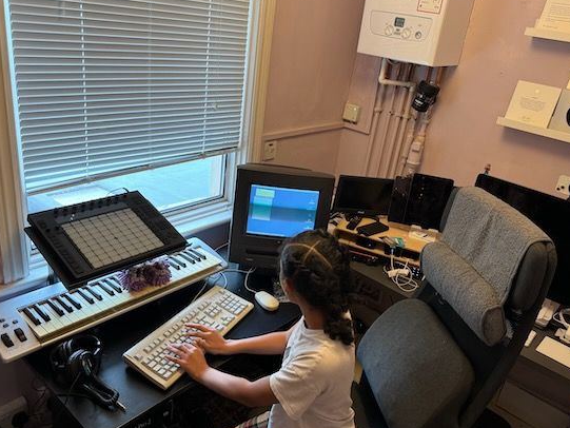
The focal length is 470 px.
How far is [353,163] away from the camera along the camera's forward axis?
8.64 ft

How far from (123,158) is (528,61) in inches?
67.0

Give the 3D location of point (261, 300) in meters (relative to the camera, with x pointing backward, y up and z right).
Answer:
(-1.63, -0.30, -0.08)

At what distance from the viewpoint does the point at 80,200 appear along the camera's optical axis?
172 cm

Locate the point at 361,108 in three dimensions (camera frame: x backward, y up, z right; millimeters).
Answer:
(-2492, 572, 416)

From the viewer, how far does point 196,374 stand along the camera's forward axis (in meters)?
1.28

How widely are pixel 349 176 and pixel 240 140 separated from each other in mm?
521

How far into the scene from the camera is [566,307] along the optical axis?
184 cm

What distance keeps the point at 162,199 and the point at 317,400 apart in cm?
119

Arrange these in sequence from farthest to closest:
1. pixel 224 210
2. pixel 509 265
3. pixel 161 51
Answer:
pixel 224 210 → pixel 161 51 → pixel 509 265

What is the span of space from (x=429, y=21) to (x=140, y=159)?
1298mm

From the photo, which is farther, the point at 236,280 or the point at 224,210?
the point at 224,210

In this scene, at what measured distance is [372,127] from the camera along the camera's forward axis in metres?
2.47

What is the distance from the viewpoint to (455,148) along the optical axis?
7.38ft

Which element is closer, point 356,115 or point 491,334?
point 491,334

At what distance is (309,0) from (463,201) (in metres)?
1.27

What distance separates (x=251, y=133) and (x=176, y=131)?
367 millimetres

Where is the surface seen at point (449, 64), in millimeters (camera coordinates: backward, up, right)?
(-2078, 676, 746)

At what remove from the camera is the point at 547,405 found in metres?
1.98

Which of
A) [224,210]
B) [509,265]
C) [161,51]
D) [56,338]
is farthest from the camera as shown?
[224,210]

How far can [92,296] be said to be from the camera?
141 centimetres

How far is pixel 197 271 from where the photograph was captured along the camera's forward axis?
1.60m

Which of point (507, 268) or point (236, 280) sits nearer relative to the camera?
point (507, 268)
